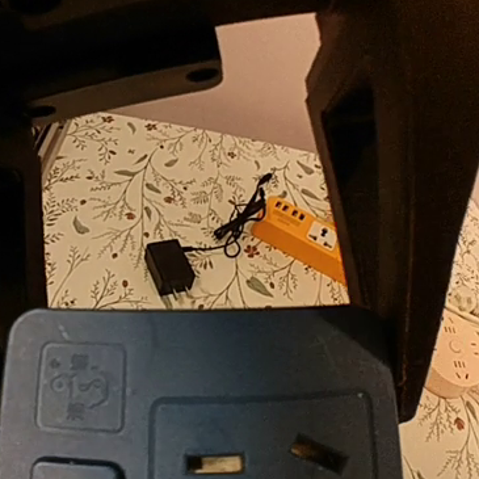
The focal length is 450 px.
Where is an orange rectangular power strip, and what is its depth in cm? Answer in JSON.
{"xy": [305, 238], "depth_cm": 49.2}
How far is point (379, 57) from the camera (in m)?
0.051
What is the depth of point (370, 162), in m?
0.087
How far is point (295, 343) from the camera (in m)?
0.061
